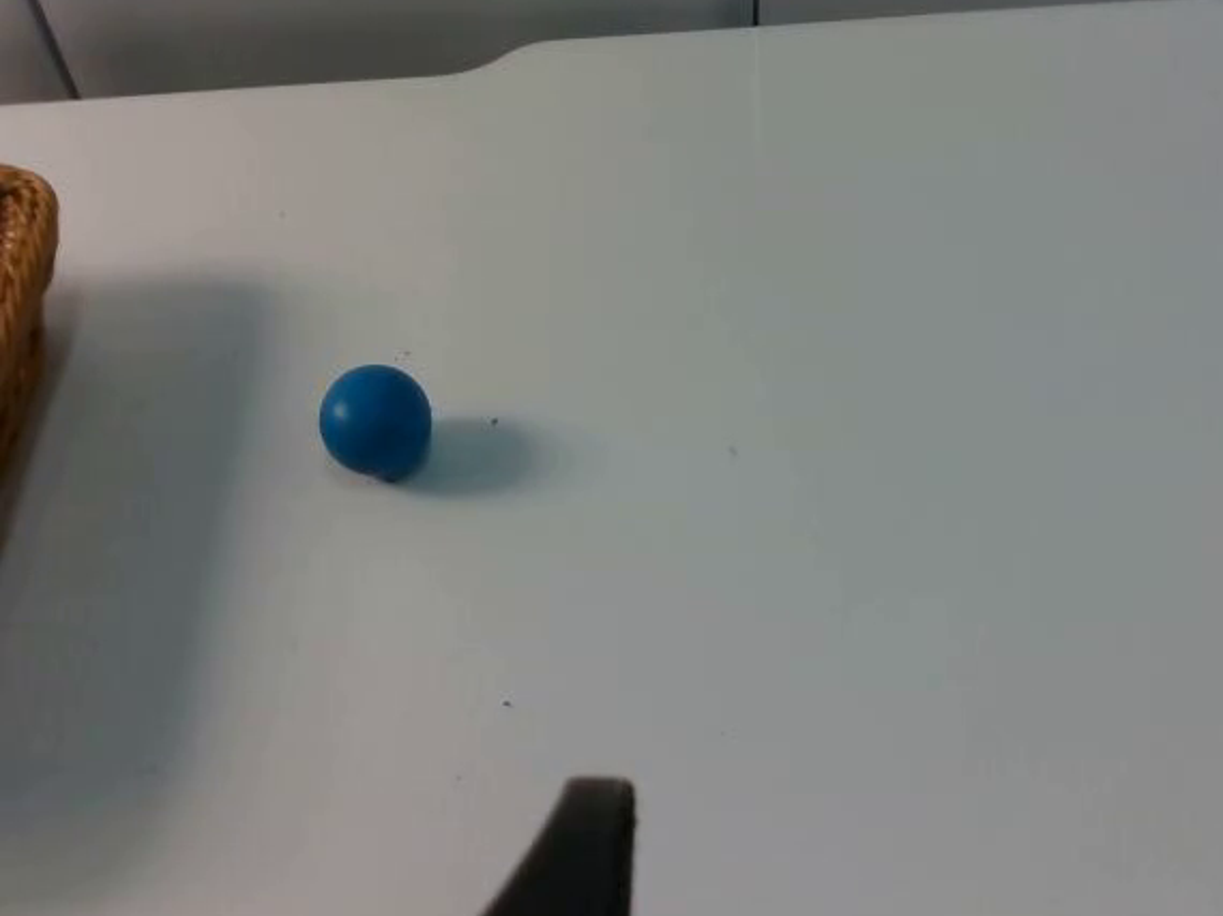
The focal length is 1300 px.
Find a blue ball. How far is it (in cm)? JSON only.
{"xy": [374, 410], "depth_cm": 48.8}
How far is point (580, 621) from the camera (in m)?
0.47
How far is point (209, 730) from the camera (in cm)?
44.7
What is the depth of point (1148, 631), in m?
0.46
